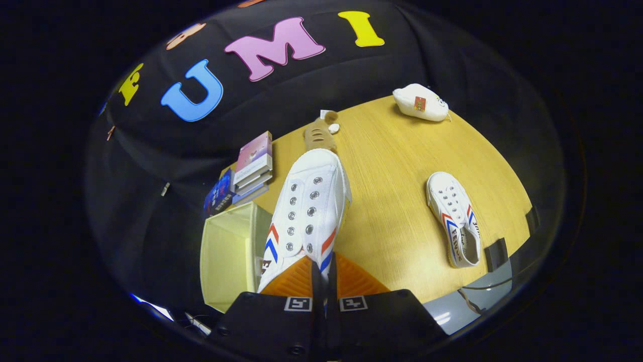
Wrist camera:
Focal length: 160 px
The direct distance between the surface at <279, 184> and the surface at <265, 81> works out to 52 cm.
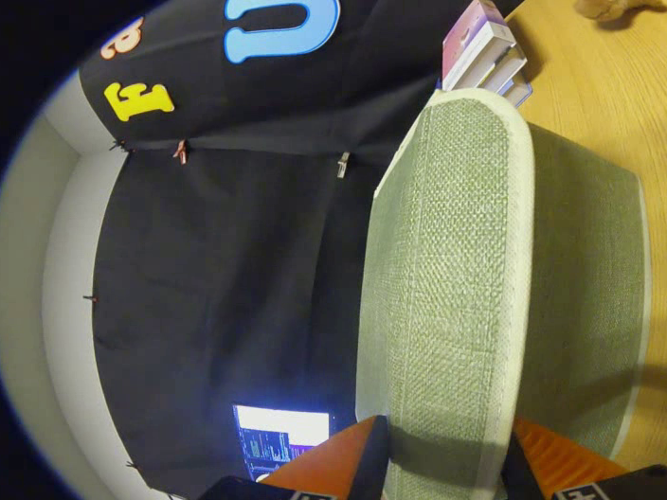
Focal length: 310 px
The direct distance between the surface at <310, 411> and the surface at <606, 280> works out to 101 cm.
